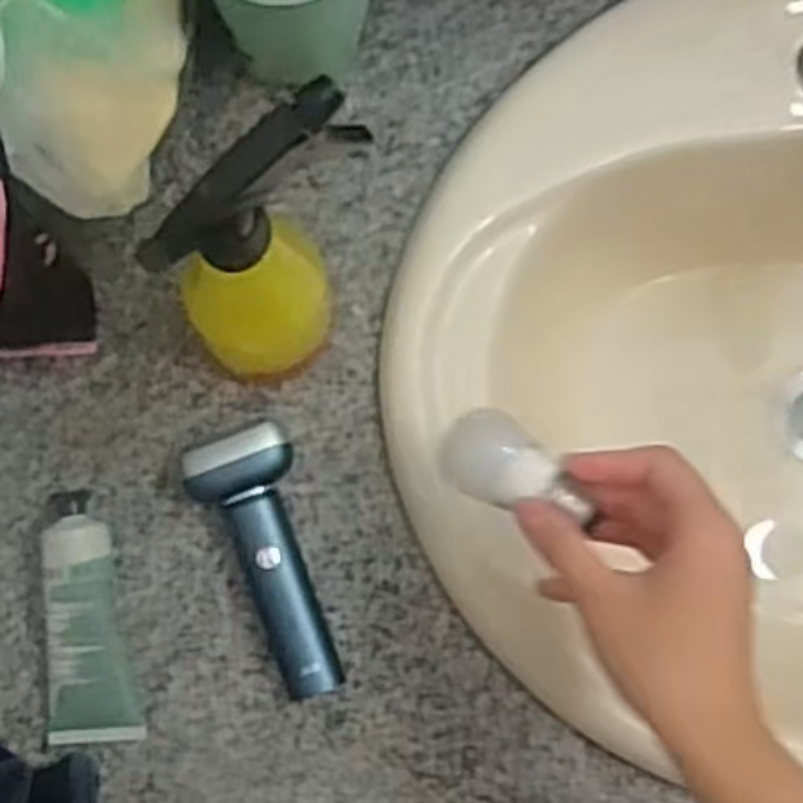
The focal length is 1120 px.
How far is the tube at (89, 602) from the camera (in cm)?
58.8
